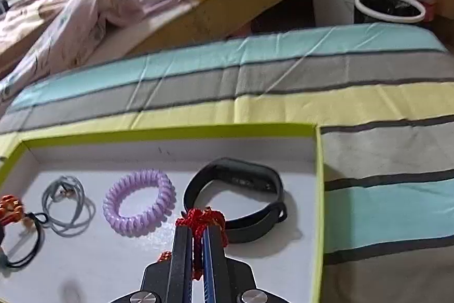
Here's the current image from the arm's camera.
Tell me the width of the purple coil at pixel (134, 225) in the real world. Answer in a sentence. The breadth of the purple coil at pixel (134, 225) is about 5.4 centimetres.
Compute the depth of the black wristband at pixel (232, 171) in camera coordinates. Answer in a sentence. In camera coordinates, the black wristband at pixel (232, 171) has a depth of 20.8 centimetres.
